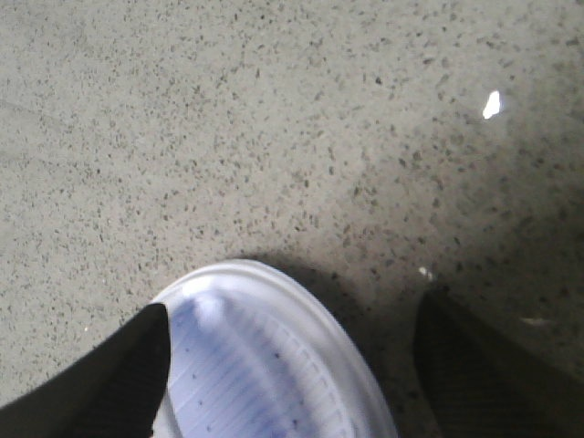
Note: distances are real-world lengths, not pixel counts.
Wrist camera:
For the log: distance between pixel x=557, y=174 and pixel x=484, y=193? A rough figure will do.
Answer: The straight-line distance between pixel x=557, y=174 and pixel x=484, y=193 is 2 cm.
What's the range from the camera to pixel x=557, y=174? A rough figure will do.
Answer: The distance between the lens and pixel x=557, y=174 is 12 cm.
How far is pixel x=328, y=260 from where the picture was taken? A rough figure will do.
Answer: Seen from the camera, pixel x=328, y=260 lies at a depth of 15 cm.
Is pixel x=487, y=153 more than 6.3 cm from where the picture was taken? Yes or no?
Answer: yes
